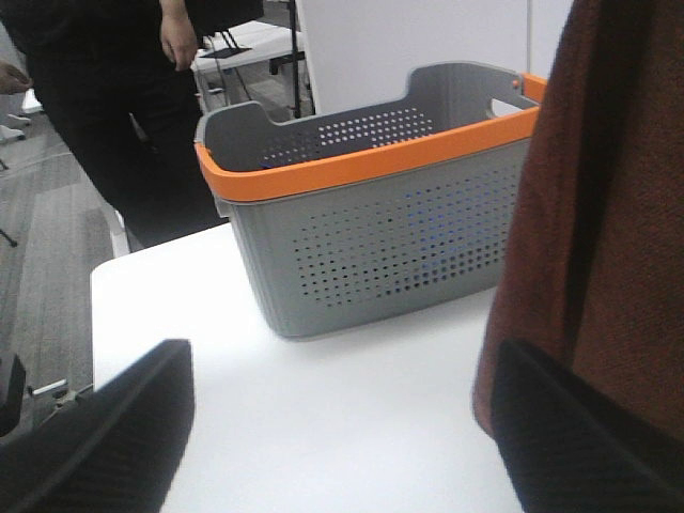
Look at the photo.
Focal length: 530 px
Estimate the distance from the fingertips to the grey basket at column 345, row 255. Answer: Around 31.5 cm
